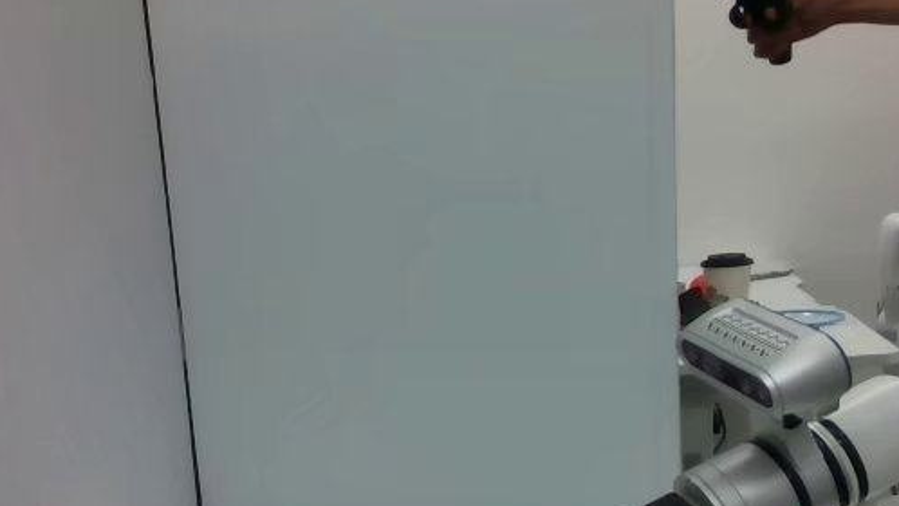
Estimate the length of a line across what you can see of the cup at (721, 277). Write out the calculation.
Actual size ≈ 8.0 cm
Edge pixels: (704, 277), (750, 277)
Size in the image = 750 - 704 = 46 px
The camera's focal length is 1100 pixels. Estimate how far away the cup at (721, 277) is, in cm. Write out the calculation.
Depth = focal length * actual size / size in the image = 1100 * 8.0 / 46 = 191.3 cm
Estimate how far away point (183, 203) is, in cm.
87.6
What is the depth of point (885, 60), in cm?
235.7
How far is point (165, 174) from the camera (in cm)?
87.4
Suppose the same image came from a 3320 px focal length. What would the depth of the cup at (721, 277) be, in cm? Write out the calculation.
Depth = focal length * actual size / size in the image = 3320 * 8.0 / 46 = 577.4 cm
